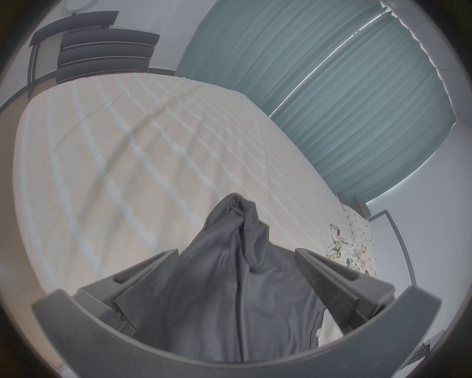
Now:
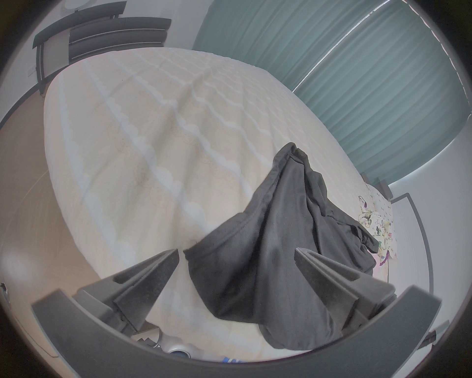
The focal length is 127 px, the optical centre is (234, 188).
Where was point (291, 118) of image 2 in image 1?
[254, 150]
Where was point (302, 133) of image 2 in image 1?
[263, 168]
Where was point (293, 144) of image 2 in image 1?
[235, 194]
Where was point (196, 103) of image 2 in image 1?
[130, 156]
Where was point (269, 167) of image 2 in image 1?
[198, 229]
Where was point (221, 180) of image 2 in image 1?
[137, 252]
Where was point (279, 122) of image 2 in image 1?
[233, 161]
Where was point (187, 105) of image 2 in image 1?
[119, 160]
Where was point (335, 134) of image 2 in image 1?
[311, 157]
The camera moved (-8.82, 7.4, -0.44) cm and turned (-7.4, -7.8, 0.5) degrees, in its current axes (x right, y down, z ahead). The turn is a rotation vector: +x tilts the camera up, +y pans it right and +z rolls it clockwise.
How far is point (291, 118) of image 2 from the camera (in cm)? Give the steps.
In image 1: (254, 150)
Lens distortion: too large to triangulate
Estimated depth ≈ 43.1 cm
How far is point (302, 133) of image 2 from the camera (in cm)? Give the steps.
In image 1: (263, 168)
Lens distortion: too large to triangulate
Estimated depth ≈ 40.1 cm
